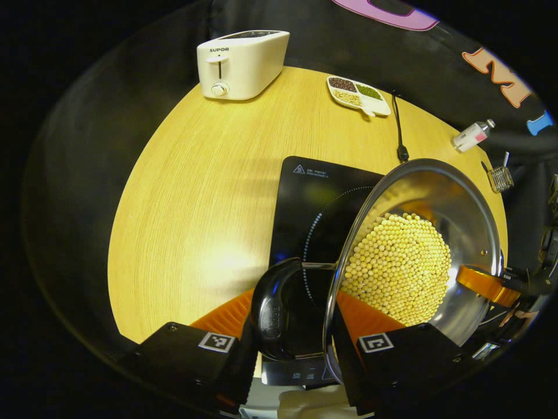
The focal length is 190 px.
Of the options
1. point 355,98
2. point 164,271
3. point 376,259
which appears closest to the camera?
point 376,259

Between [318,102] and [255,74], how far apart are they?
0.474 ft

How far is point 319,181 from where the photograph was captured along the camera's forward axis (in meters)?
0.189

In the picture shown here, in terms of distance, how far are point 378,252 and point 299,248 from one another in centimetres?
7.8

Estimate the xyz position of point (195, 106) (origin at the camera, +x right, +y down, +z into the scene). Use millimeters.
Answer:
(-159, -212, 267)

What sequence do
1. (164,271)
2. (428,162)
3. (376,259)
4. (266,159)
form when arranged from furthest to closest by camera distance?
1. (266,159)
2. (164,271)
3. (376,259)
4. (428,162)

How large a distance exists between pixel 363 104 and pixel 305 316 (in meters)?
0.436

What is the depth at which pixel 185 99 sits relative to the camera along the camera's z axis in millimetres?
272

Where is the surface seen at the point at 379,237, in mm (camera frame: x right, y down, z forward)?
(99, 32, 164)

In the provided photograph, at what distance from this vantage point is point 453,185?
0.427 ft

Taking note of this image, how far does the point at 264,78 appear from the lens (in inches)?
10.07

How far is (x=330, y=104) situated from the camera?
311 millimetres

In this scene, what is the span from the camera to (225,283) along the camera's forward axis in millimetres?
186

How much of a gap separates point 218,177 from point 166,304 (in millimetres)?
193

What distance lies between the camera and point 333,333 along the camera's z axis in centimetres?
7.7

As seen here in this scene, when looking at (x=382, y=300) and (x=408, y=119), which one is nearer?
(x=382, y=300)

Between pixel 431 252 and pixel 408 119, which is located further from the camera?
pixel 408 119

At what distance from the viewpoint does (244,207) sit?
21.8 centimetres

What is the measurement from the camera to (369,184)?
0.643ft

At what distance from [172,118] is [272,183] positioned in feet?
0.767

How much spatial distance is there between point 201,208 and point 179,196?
1.41 inches

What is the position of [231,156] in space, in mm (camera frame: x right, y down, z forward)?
(-65, -81, 239)

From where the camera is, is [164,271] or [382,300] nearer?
[382,300]
